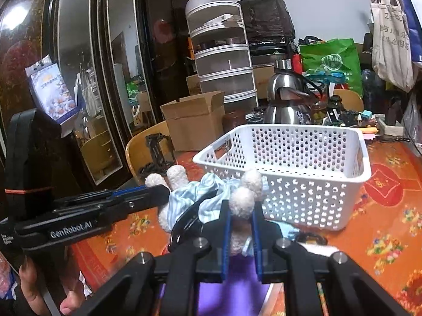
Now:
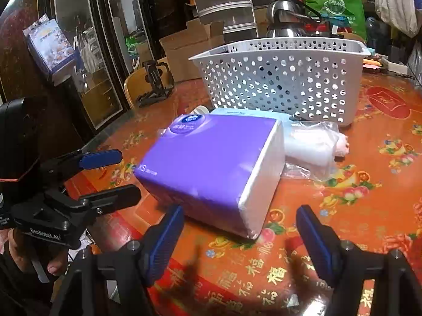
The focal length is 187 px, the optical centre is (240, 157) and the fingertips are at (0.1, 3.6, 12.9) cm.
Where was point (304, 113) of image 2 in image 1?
[302, 222]
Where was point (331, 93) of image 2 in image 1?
[329, 209]
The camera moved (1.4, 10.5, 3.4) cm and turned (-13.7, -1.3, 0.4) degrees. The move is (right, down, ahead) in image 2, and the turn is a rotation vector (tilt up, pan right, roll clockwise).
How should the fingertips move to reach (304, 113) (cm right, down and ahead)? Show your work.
Same point in image 1: (302, 222)
Lens distortion: too large to triangulate
Depth by eye ~ 27.2 cm
Right of the camera ~ 10.0 cm
Down from the camera ~ -6.7 cm
Offset = (right, down, depth) - fingertips = (10.0, -6.7, 27.2) - (0.1, 3.6, 12.9) = (9.9, -10.3, 14.3) cm
If I closed now, would that point be between the fingertips? no
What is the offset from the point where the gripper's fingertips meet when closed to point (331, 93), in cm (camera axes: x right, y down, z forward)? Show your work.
Same point in image 1: (329, 209)
Lens distortion: too large to triangulate
Depth by eye ~ 22.5 cm
Right of the camera ~ 12.6 cm
Down from the camera ~ -8.7 cm
Offset = (right, down, depth) - fingertips = (12.6, -8.7, 22.5) - (0.1, 3.6, 12.9) = (12.5, -12.3, 9.6) cm
If I closed now, would that point be between the fingertips? no
